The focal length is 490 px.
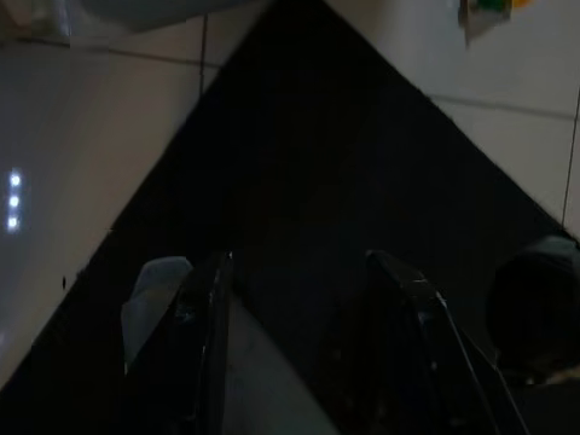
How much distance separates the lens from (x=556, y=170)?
76.4 centimetres

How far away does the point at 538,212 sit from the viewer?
0.757 metres

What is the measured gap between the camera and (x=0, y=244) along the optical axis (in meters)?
0.486

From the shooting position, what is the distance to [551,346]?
391 millimetres

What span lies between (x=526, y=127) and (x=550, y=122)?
4.9 cm

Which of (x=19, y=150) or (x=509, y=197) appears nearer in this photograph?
(x=19, y=150)

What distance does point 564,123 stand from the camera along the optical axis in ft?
2.491

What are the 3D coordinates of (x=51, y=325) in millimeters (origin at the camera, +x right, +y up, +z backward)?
(-257, -117, -509)

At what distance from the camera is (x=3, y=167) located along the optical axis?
18.86 inches

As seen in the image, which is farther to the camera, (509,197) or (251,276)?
(509,197)

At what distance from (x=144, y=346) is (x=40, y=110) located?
0.490 metres

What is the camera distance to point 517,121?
724 mm

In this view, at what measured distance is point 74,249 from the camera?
20.10 inches

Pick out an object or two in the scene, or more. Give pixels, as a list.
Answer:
- black mat (336, 139)

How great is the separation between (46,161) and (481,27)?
1.937ft

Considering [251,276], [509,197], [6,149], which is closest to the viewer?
[6,149]

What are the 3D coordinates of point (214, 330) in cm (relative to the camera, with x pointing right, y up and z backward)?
(-1.3, -1.9, -8.1)

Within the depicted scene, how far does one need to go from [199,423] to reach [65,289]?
0.503 meters
